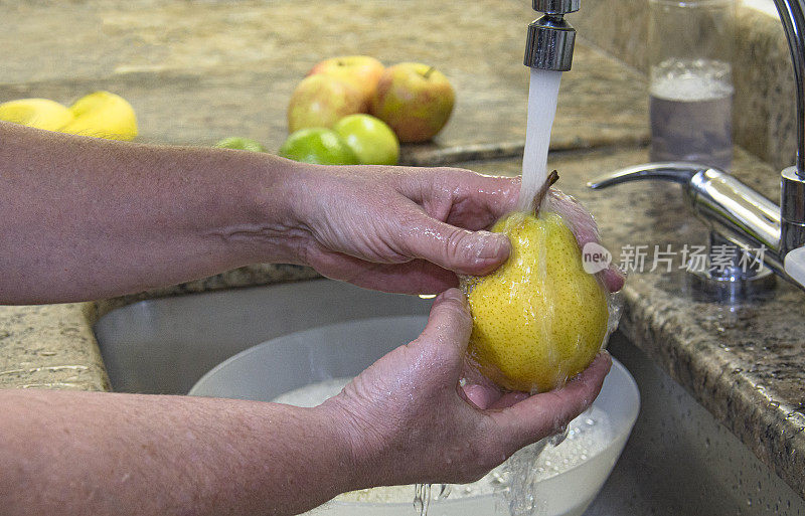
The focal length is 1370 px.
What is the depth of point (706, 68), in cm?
101.1
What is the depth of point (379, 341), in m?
0.940
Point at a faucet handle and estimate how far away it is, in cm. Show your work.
Pixel: (650, 173)
Edges: (587, 183), (709, 167)
Size in pixels = √((709 − 587)² + (183 − 167)²) = 123 px
Physical size ≈ 7.7 cm
Distance from the camera = focal length × physical size ÷ size in pixels = 1370 × 7.7 ÷ 123 = 85.8 cm
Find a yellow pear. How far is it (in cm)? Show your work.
Pixel: (537, 307)
Edges: (529, 391), (547, 212)
Size in pixels = √((547 − 529)² + (391 − 212)²) = 180 px
Physical size ≈ 9.5 cm
Distance from the camera = focal length × physical size ÷ size in pixels = 1370 × 9.5 ÷ 180 = 72.3 cm
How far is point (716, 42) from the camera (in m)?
1.020
